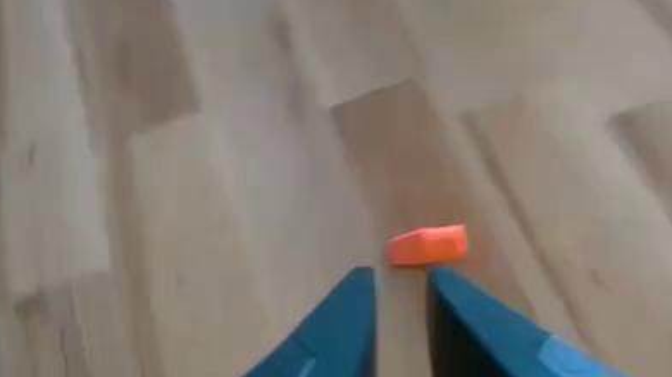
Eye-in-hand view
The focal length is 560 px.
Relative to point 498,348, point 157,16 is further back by 170 mm.
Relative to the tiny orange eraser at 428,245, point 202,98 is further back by 39 mm.
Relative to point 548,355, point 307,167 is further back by 132 mm.
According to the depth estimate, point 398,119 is 206 mm from the camera.
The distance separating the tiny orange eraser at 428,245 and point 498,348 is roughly 110 mm.
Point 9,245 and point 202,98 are 85 mm apart.
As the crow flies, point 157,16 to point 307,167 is 101 mm.
